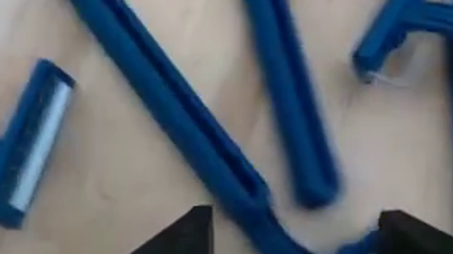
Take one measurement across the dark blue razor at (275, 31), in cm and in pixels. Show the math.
True size ~ 1.1 cm
Opposite edges: (255, 37), (293, 26)
Apparent size = sqrt((293 - 255)**2 + (37 - 26)**2) = 40 px
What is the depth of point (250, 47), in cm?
13.7
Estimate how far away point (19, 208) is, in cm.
10.7
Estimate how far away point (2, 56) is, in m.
0.13
